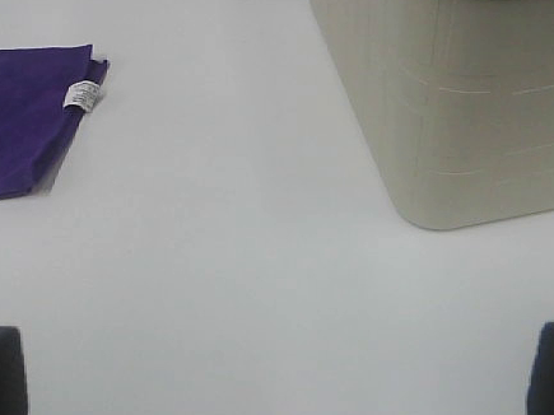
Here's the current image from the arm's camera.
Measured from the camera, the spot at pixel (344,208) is 45.4 cm away.
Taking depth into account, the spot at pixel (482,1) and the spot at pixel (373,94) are 14.7 cm apart.
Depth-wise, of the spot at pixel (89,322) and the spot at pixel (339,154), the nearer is the spot at pixel (89,322).
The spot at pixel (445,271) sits 41.7 cm from the camera.
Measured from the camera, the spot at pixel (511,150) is 37.2 cm away.
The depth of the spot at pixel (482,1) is 28.2 cm.
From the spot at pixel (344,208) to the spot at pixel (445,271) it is 8.3 cm.
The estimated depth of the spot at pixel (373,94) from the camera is 42.7 cm.
